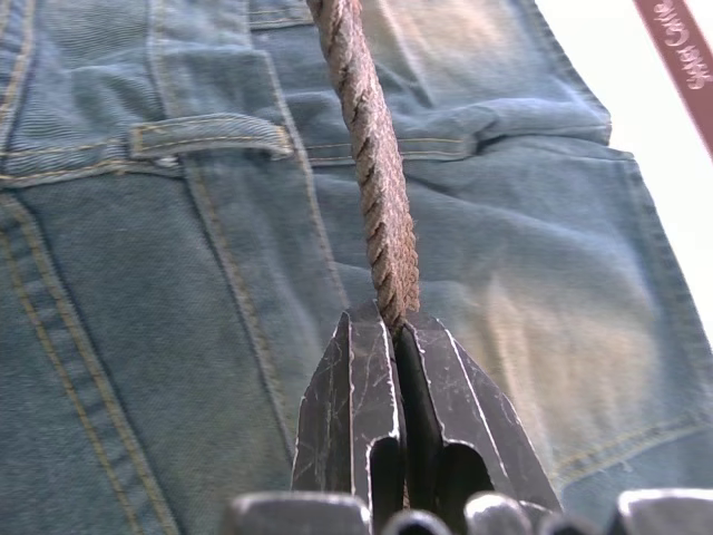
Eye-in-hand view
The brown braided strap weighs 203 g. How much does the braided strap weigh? 203 g
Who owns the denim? I can't tell from the photo who owns it.
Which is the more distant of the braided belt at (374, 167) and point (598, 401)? Point (598, 401).
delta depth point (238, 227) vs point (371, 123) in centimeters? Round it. 7 centimetres.
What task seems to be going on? The gripper seems to be picking up or moving a brown braided strap over some denim.
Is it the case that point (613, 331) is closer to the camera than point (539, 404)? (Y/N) N.
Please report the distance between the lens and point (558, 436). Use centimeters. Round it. 22 centimetres.
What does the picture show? A dark gripper holds a brown braided strap above blue denim clothing lying on a white surface, with a dark red strip bearing light lettering in the corner.
